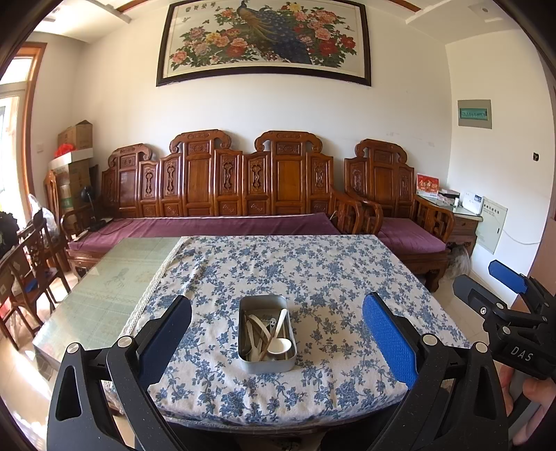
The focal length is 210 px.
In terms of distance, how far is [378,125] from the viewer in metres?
1.503

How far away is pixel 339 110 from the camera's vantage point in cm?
146.1

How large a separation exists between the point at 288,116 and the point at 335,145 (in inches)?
17.42

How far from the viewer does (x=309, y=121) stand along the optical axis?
4.909 ft

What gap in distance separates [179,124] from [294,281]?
1555 millimetres

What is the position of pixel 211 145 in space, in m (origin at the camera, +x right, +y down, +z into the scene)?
(-0.513, -0.703, 1.496)

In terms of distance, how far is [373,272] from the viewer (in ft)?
2.448

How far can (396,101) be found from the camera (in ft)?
4.600

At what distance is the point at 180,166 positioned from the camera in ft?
5.001

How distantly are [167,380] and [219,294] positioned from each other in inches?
12.72

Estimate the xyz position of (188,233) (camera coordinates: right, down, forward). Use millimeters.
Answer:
(-568, -16, 1281)

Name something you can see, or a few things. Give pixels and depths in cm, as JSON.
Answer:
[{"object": "armchair", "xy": [406, 222], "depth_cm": 153.1}, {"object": "white spoon", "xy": [279, 345], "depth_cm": 43.1}, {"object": "grey metal tin", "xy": [265, 365], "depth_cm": 37.2}, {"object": "blue-flowered cloth", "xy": [312, 273], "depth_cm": 74.2}]

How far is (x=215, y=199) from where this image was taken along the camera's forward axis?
1588 mm

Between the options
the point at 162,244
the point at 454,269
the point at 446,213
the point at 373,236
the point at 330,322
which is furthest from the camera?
the point at 454,269

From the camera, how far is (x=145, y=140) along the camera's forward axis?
146.1 centimetres

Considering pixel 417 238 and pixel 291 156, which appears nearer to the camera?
pixel 417 238

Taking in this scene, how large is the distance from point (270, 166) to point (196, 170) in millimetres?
584

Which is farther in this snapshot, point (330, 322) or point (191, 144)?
point (191, 144)
